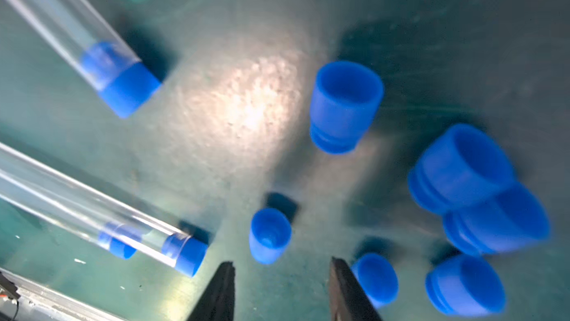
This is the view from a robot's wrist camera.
fingertip-to-blue stopper seen at <348, 93> distance: 0.07 m
